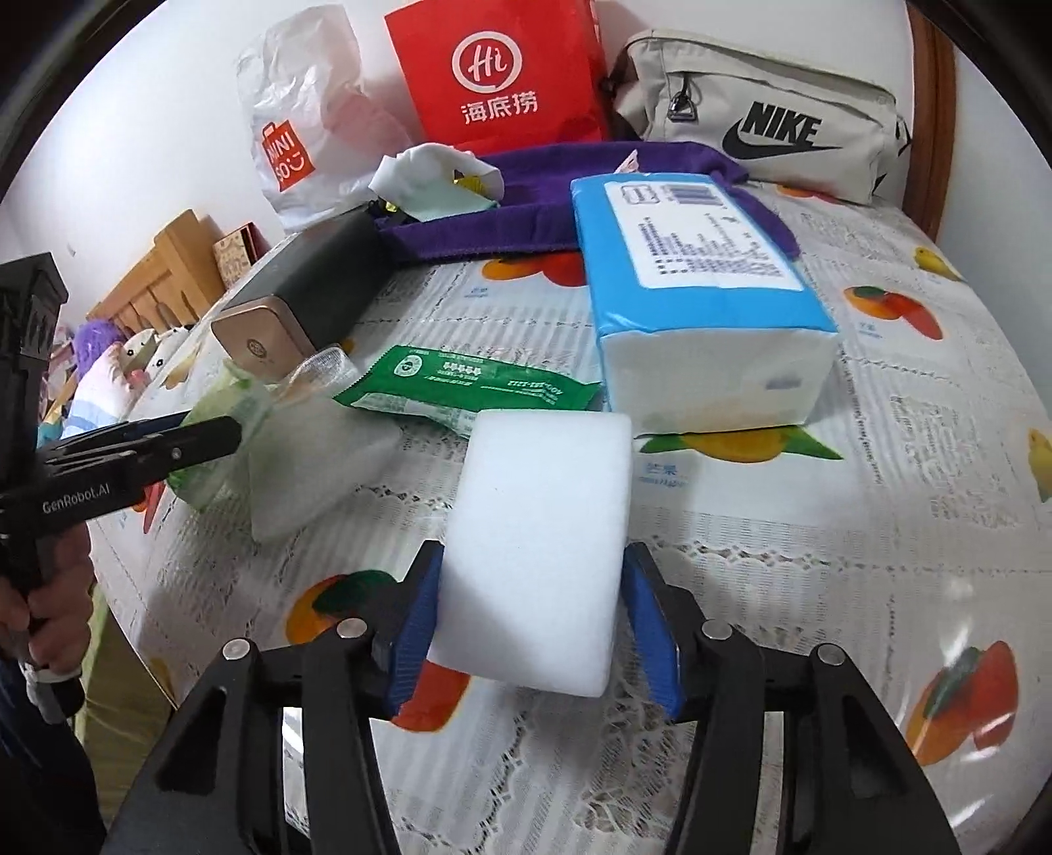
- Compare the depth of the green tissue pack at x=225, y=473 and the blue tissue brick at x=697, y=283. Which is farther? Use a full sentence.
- Comparing the green tissue pack at x=225, y=473 with the blue tissue brick at x=697, y=283, the object at greater depth is the green tissue pack.
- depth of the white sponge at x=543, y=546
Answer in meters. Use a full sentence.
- The estimated depth of the white sponge at x=543, y=546 from the camera is 0.106 m.
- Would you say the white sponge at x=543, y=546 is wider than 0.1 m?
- nope
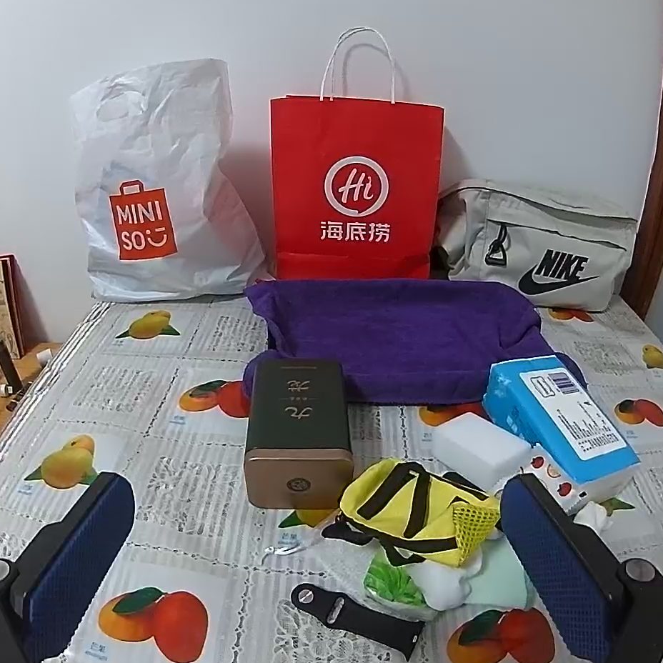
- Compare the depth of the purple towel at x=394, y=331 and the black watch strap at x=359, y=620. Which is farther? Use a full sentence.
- Comparing the purple towel at x=394, y=331 with the black watch strap at x=359, y=620, the object at greater depth is the purple towel.
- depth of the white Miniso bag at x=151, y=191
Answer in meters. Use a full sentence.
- The estimated depth of the white Miniso bag at x=151, y=191 from the camera is 0.477 m.
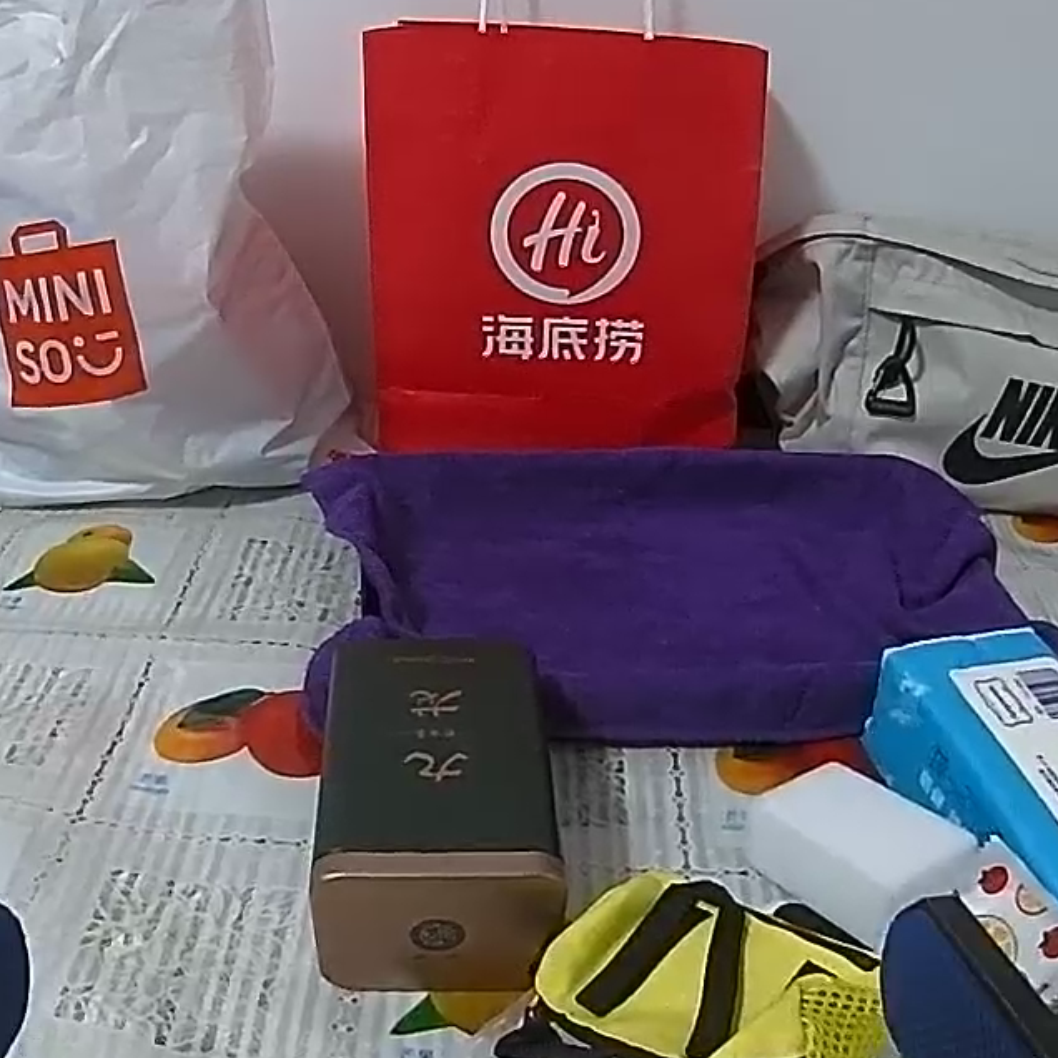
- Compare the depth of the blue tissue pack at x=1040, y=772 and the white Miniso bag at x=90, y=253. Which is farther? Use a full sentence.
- Comparing the blue tissue pack at x=1040, y=772 with the white Miniso bag at x=90, y=253, the object at greater depth is the white Miniso bag.
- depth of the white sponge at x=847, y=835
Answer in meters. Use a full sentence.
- The estimated depth of the white sponge at x=847, y=835 from the camera is 0.340 m.
